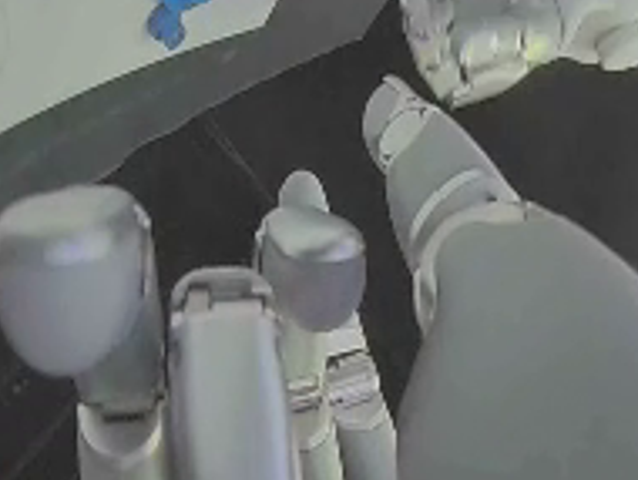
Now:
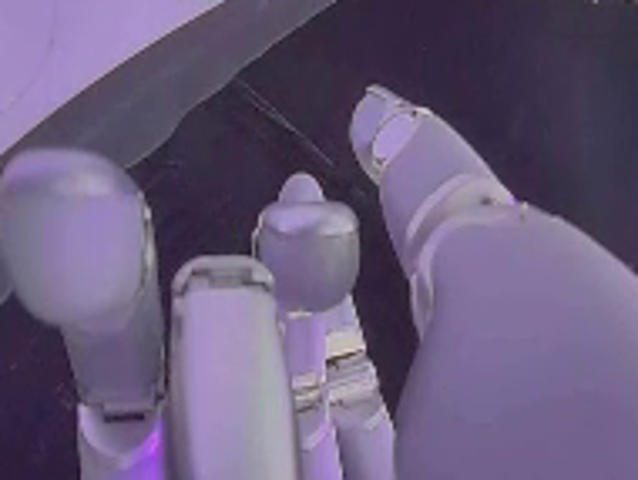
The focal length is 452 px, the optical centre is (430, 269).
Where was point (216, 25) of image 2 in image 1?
[174, 72]
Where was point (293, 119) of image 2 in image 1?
[251, 161]
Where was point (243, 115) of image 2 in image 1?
[200, 153]
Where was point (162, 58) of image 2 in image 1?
[116, 98]
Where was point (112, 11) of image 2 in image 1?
[67, 49]
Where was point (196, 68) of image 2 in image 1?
[150, 111]
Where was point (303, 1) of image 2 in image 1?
[269, 59]
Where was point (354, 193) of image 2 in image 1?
hidden
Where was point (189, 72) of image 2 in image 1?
[142, 113]
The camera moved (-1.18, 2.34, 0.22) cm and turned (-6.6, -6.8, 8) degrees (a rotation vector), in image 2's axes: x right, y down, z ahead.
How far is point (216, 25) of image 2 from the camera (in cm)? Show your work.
Same point in image 1: (174, 72)
Lens distortion: too large to triangulate
Depth ≈ 33.5 cm
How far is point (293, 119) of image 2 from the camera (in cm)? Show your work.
Same point in image 1: (251, 161)
Lens distortion: too large to triangulate
Depth ≈ 85.6 cm
